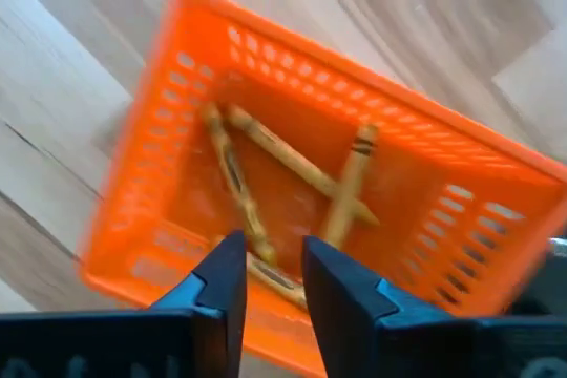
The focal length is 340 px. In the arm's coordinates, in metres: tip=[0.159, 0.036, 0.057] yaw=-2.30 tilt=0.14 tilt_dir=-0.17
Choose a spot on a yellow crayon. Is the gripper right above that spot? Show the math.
Yellow crayon: pixel (242, 120)
Where the gripper would land: (280, 193)
Gap right in the picture ≈ -0.020 m
Gap up in the picture ≈ 0.037 m
Picture right, in the arm's axes = (cos(yaw), sin(yaw)) = (cos(-2.30), sin(-2.30)) = (-0.666, -0.746)
Picture up, in the arm's axes = (-sin(yaw), cos(yaw)) = (0.746, -0.666)
Move = gap right × picture right + gap up × picture up = -0.020 × (-0.666, -0.746) + 0.037 × (0.746, -0.666) = (0.041, -0.010) m
Goal = tip + move = (0.159, 0.036) + (0.041, -0.010) = (0.200, 0.026) m
Distance to move = √(0.041² + (-0.010)²) = 0.042 m
Lined up (within 0.02 m)? 0.042 ≥ 0.02, so no
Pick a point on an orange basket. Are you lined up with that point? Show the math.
Orange basket: pixel (470, 198)
Where the gripper would land: (280, 193)
Gap right in the picture ≈ 0.086 m
Gap up in the picture ≈ 0.003 m
Picture right, in the arm's axes = (cos(yaw), sin(yaw)) = (cos(-2.30), sin(-2.30)) = (-0.666, -0.746)
Picture up, in the arm's axes = (-sin(yaw), cos(yaw)) = (0.746, -0.666)
Move = gap right × picture right + gap up × picture up = 0.086 × (-0.666, -0.746) + 0.003 × (0.746, -0.666) = (-0.055, -0.066) m
Goal = tip + move = (0.159, 0.036) + (-0.055, -0.066) = (0.104, -0.030) m
Distance to move = √((-0.055)² + (-0.066)²) = 0.086 m
Lined up (within 0.02 m)? 0.086 ≥ 0.02, so no
